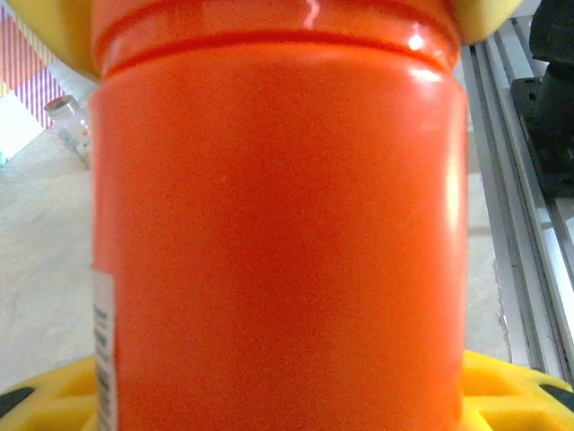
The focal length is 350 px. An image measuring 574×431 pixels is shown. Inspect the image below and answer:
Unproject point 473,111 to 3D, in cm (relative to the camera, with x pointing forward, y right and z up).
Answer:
(44.3, 24.3, 13.3)

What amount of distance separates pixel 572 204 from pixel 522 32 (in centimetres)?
37.0

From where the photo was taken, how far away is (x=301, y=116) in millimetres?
44

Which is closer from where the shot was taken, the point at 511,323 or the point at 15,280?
the point at 511,323

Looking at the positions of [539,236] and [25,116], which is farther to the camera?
[25,116]

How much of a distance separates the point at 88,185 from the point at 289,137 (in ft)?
1.691

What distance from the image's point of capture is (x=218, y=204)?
0.045 meters

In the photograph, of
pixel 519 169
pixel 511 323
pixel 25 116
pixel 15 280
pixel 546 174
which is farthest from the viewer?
pixel 25 116

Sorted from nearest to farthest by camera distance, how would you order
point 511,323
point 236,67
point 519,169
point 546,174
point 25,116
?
point 236,67, point 511,323, point 546,174, point 519,169, point 25,116

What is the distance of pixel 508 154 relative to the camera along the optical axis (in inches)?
14.83

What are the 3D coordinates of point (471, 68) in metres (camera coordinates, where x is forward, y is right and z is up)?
(0.516, 0.280, 0.219)

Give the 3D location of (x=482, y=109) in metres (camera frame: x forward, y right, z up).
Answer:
(0.445, 0.256, 0.137)

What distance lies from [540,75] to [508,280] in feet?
1.065

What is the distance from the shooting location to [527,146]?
1.181 ft

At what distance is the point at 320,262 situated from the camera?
45 millimetres

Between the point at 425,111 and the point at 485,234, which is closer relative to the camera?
the point at 425,111

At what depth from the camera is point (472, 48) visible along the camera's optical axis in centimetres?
56.0

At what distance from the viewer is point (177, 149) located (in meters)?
0.045

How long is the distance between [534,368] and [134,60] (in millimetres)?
280

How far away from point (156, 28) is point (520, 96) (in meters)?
0.481

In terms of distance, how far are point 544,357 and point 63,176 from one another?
592 mm

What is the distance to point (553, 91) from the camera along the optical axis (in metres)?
0.330

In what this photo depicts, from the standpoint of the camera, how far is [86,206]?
44.9 centimetres
